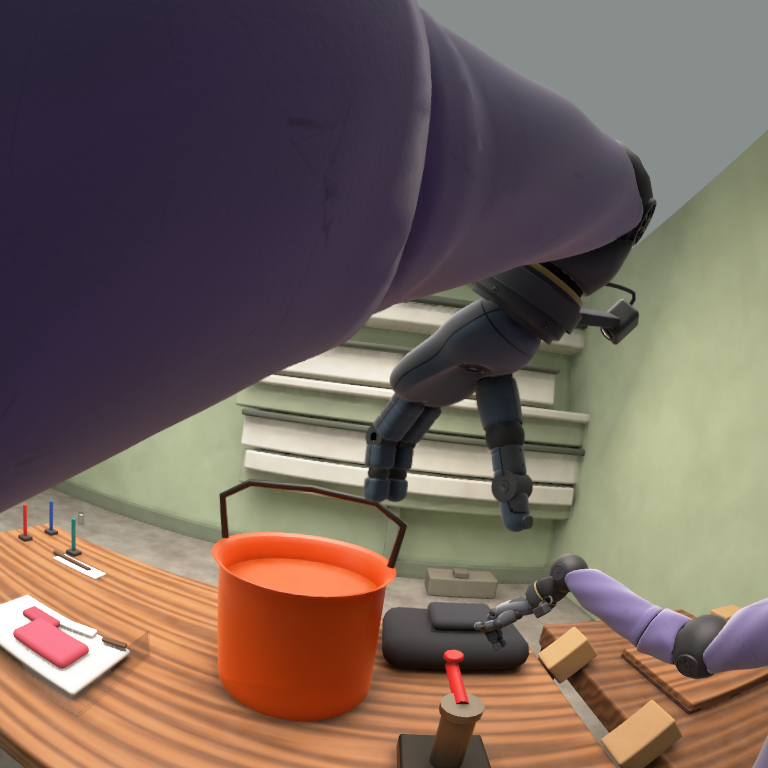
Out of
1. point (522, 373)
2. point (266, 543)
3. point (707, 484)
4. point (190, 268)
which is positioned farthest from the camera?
point (522, 373)

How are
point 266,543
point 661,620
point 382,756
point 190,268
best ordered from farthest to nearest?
point 266,543 → point 382,756 → point 661,620 → point 190,268

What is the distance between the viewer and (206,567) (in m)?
2.785

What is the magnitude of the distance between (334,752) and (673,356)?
2.683m

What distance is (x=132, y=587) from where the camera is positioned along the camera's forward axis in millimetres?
902

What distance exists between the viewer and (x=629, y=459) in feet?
8.143

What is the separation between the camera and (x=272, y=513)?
3.598m

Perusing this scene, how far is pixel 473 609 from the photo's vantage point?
3.065 ft

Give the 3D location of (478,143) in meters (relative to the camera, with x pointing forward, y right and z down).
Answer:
(0.048, 0.014, -0.034)

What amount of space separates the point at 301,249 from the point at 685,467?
2603 millimetres

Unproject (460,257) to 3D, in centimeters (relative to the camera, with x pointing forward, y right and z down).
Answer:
(7.0, 1.4, -2.4)

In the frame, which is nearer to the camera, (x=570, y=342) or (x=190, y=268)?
(x=190, y=268)

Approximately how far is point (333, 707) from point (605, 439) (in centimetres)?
302.2

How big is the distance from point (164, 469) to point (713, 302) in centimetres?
486.5

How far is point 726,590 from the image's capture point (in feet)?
4.089

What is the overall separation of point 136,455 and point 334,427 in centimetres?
236.1

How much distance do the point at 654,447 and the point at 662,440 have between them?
9.7 cm

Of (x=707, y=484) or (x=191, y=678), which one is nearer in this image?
(x=191, y=678)

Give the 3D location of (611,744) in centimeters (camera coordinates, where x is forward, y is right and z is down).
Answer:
(42.6, 42.6, 67.4)

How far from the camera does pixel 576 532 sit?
307.9 centimetres

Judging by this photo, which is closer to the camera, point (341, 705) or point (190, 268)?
point (190, 268)

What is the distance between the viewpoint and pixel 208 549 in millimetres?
3224

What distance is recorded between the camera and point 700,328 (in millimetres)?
1820
